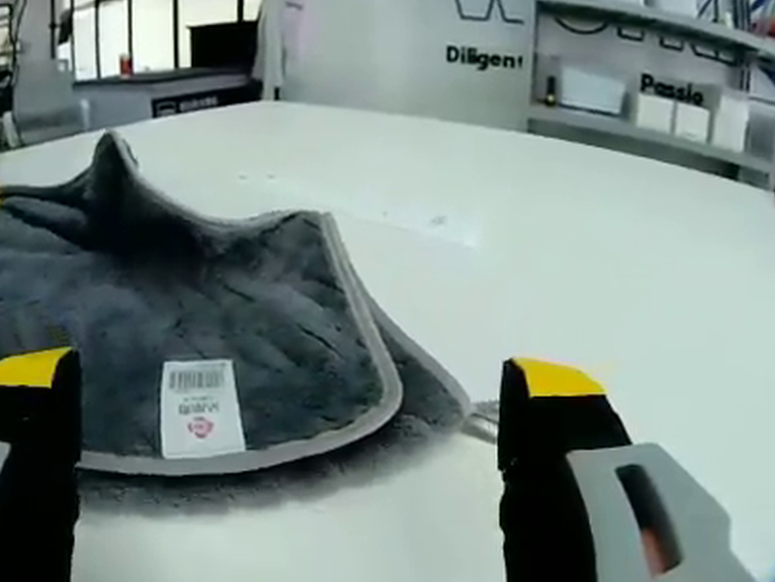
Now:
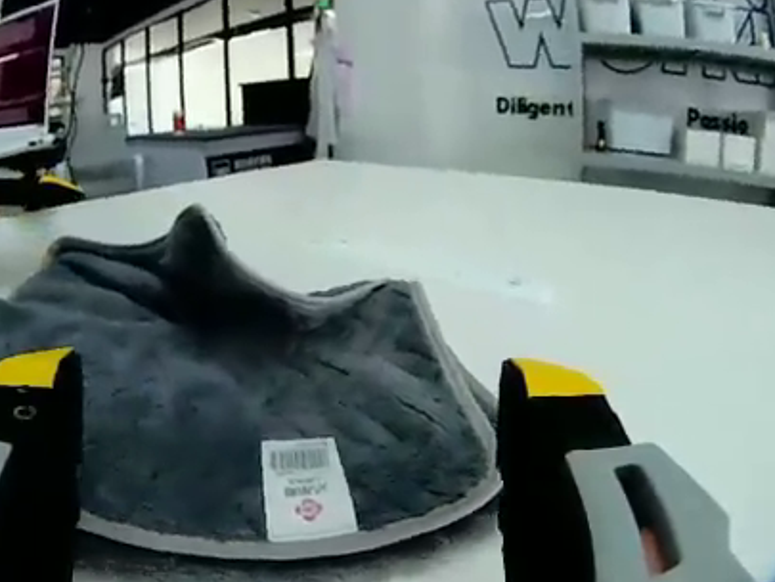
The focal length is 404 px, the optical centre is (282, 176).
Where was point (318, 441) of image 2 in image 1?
[216, 362]
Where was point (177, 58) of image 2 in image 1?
[125, 2]
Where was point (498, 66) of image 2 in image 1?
[450, 16]
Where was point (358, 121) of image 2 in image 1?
[306, 64]
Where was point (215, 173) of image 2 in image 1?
[159, 114]
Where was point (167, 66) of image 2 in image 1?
[116, 9]
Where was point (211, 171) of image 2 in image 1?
[156, 113]
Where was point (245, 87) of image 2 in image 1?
[194, 29]
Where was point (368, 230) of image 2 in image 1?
[298, 168]
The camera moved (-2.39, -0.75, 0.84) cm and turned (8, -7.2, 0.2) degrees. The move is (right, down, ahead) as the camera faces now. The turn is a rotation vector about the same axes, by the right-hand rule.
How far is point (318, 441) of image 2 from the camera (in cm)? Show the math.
Same point in image 1: (216, 362)
Lens distortion: too large to triangulate
Estimated depth ≈ 14.4 cm
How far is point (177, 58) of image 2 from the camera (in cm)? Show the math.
Same point in image 1: (125, 2)
Lens distortion: too large to triangulate
Estimated depth ≈ 550.6 cm
